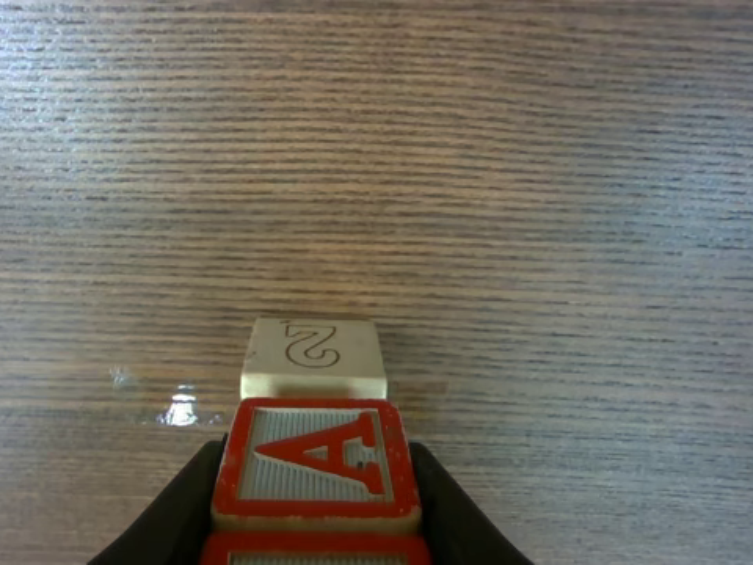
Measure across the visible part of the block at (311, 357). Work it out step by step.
Actual span ~ 2.9 cm
Opposite edges: (247, 357), (381, 357)
Span in pixels = 381 - 247 = 134 px
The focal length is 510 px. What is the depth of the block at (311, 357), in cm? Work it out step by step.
Depth = focal length * actual span / span in pixels = 510 * 2.9 / 134 = 11.0 cm
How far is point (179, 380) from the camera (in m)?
0.138
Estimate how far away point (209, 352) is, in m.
0.135
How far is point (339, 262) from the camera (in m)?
0.127
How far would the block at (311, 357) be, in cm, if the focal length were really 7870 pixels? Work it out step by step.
Depth = focal length * actual span / span in pixels = 7870 * 2.9 / 134 = 170.3 cm
